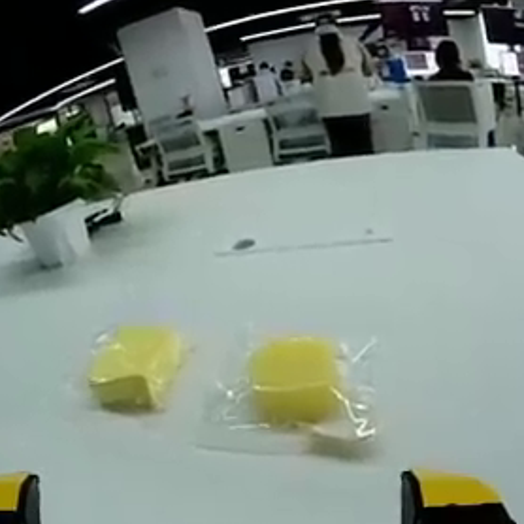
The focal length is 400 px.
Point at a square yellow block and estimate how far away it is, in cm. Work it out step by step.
Position in the image: (293, 372)
Endpoints: (252, 383), (340, 377)
Size in pixels = sqrt((340 - 252)**2 + (383 - 377)**2) = 88 px
True size ~ 7.4 cm
Distance = focal length * true size / size in pixels = 400 * 7.4 / 88 = 33.6 cm
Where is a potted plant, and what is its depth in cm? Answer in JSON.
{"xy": [32, 187], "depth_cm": 71.2}
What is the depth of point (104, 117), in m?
5.457
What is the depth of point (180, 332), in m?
0.496
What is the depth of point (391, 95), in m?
2.671
